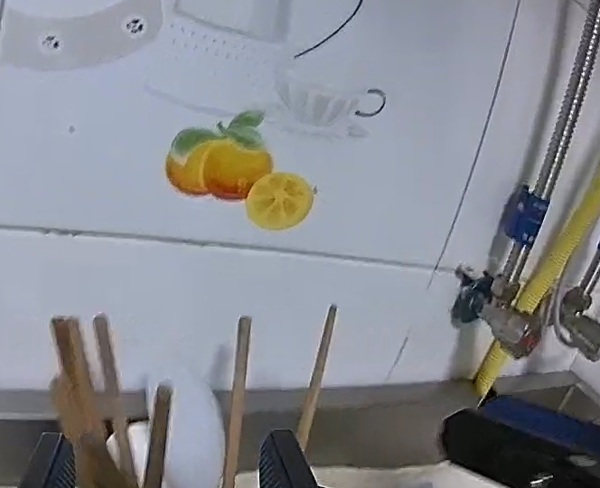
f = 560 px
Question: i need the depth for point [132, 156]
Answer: Point [132, 156] is at a depth of 29.5 cm.

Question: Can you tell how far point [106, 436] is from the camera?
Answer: The z-distance from the camera to point [106, 436] is 23.1 cm.

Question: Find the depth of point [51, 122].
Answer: The distance from the camera to point [51, 122] is 26.5 cm.

